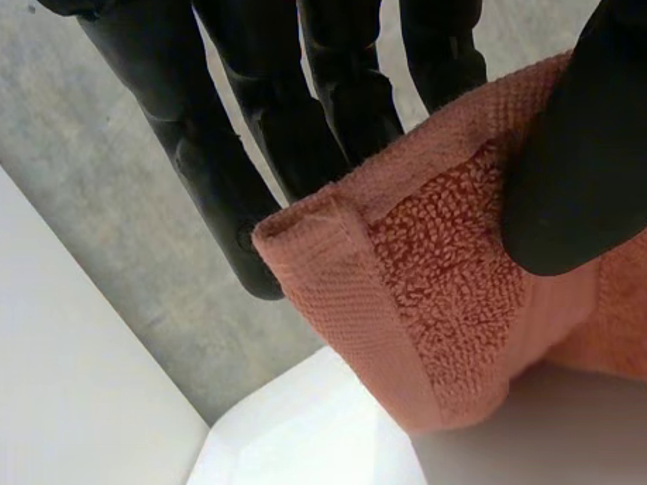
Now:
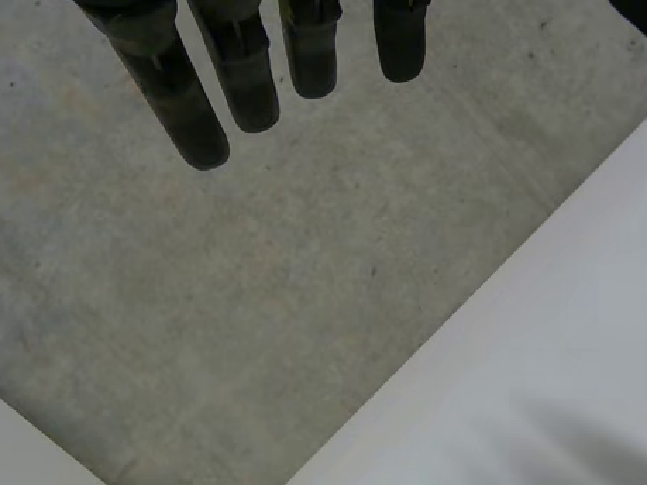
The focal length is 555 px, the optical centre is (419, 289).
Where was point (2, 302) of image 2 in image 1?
[69, 146]
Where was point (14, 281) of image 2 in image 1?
[83, 129]
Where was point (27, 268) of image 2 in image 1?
[97, 120]
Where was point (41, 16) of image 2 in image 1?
out of view
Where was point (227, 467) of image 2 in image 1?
[240, 342]
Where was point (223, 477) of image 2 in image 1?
[234, 350]
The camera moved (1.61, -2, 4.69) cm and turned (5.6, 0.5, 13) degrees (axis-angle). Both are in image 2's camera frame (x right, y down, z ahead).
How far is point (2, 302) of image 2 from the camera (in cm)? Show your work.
Same point in image 1: (69, 146)
Lens distortion: small
Corrected for the turn = (69, 146) rotated by (-5.6, -0.5, -13) degrees = (50, 283)
Disparity in x = 50 - 2 = 48 px
Pixels from centre = 50 - 419 = -369 px
Depth = (focal length × move right - pixels from centre × move ahead) / disparity = (555 × 1.61 - (-369) × 4.69) / 48 = (893.55 - (-1730.61)) / 48 = 2624.16 / 48 = 54.7 cm
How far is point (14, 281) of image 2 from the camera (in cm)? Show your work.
Same point in image 1: (83, 129)
Lens distortion: small
Corrected for the turn = (83, 129) rotated by (-5.6, -0.5, -13) degrees = (61, 264)
Disparity in x = 61 - 14 = 47 px
Pixels from centre = 61 - 419 = -358 px
Depth = (focal length × move right - pixels from centre × move ahead) / disparity = (555 × 1.61 - (-358) × 4.69) / 47 = (893.55 - (-1679.02)) / 47 = 2572.57 / 47 = 54.7 cm
